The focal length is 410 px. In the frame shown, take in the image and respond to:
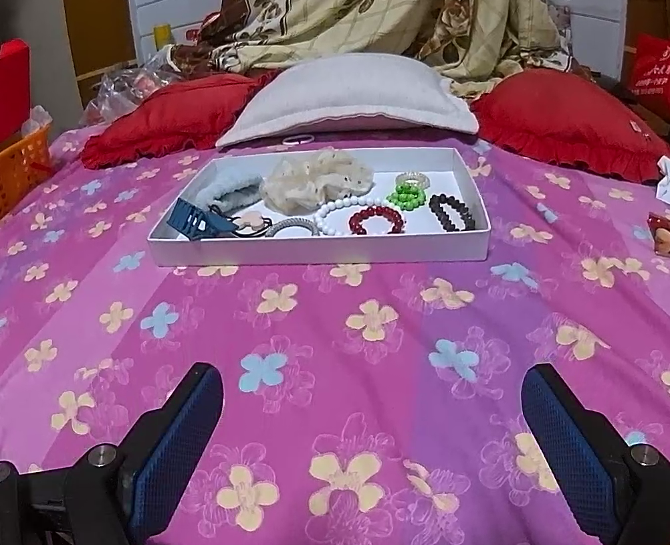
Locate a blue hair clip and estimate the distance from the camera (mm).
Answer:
[194, 218], 376 mm

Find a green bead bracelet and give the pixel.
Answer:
(406, 196)

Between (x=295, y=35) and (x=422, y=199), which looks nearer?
(x=422, y=199)

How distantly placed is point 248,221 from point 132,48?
4.243 feet

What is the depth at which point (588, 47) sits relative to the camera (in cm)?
104.1

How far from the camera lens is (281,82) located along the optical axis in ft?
2.21

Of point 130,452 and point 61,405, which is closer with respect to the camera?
point 130,452

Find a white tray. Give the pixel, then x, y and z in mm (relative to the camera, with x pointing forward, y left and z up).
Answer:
[323, 248], at (369, 11, 21)

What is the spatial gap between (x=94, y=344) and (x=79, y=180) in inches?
18.83

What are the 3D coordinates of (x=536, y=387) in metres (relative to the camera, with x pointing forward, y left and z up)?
(0.100, -0.054, -0.032)

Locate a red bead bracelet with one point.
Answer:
[378, 219]

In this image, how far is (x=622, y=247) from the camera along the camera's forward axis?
35.7 cm

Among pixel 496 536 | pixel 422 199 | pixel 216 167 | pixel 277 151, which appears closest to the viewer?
pixel 496 536

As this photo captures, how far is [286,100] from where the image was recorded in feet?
2.09

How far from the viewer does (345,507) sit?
20.1 centimetres

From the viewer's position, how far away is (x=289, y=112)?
0.63m

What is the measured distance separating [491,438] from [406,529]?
7.7 centimetres

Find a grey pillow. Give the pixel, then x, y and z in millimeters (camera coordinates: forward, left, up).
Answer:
(356, 101), at (609, -31, 268)

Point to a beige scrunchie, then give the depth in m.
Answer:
(319, 181), 0.454 m

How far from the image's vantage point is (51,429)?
24.6cm

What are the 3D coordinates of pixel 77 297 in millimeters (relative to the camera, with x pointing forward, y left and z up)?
(374, 272, -28)

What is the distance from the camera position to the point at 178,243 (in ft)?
1.24

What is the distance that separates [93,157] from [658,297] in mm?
944
